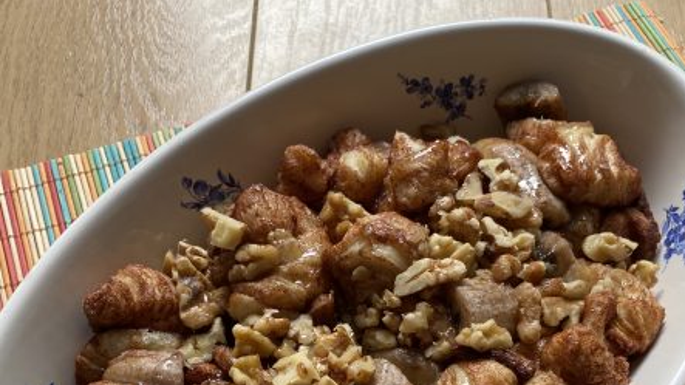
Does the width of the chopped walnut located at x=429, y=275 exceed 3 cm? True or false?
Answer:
False
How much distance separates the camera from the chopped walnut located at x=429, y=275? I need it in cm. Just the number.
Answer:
47.7
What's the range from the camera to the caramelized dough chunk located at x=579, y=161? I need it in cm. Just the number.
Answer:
50.6
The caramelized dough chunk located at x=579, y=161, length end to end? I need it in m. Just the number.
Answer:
0.054
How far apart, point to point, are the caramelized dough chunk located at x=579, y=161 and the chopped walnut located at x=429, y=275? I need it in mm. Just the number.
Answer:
78
